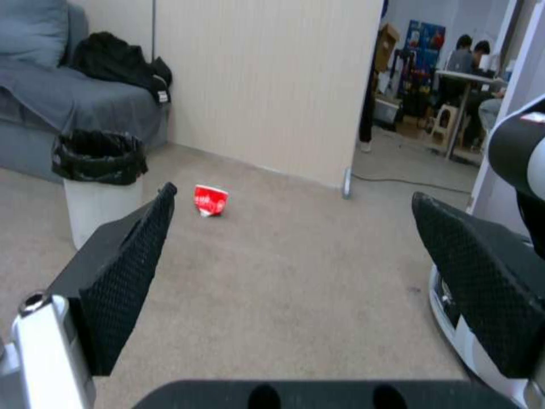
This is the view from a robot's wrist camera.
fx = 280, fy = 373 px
<question>how long the red packet is? A rough figure will do.</question>
<answer>Probably 0.14m.</answer>
<question>What's the z-distance of the trash bin from the camera? A rough figure will do.</question>
<answer>That's 0.75m.</answer>
<question>Work out how far the trash bin at column 101, row 166 is from the red packet at column 210, row 199. A rough figure will do.</question>
<answer>Around 0.47m.</answer>
